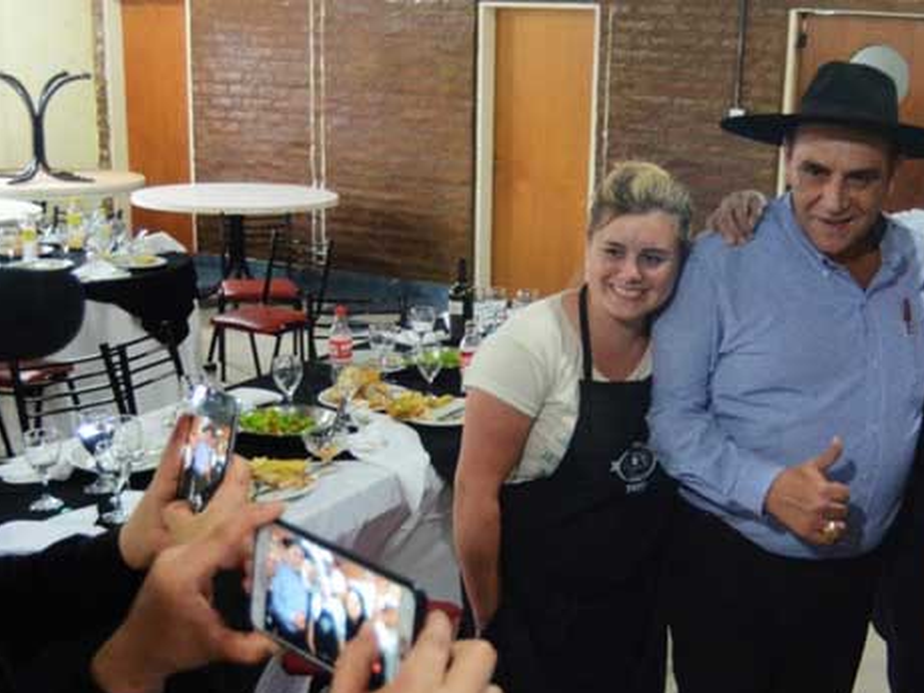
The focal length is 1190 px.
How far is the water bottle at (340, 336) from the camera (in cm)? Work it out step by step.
Edges: (340, 304), (340, 367)
Physical size ≈ 20.2 cm
Size in pixels = 367 − 304 = 63 px
Depth = focal length × physical size ÷ size in pixels = 1190 × 20.2 ÷ 63 = 381.6 cm
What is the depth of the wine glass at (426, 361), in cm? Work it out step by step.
Edges: (426, 337), (426, 383)
Physical size ≈ 15.1 cm
Size in pixels = 383 − 337 = 46 px
Depth = focal length × physical size ÷ size in pixels = 1190 × 15.1 ÷ 46 = 390.6 cm
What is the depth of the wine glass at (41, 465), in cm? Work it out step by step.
Edges: (38, 427), (47, 514)
Physical size ≈ 21.7 cm
Size in pixels = √((47 − 38)² + (514 − 427)²) = 87 px
Depth = focal length × physical size ÷ size in pixels = 1190 × 21.7 ÷ 87 = 296.8 cm
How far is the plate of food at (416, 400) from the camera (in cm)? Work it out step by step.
Edges: (357, 394), (462, 416)
Physical size ≈ 32.0 cm
Size in pixels = √((462 − 357)² + (416 − 394)²) = 107 px
Depth = focal length × physical size ÷ size in pixels = 1190 × 32.0 ÷ 107 = 355.9 cm
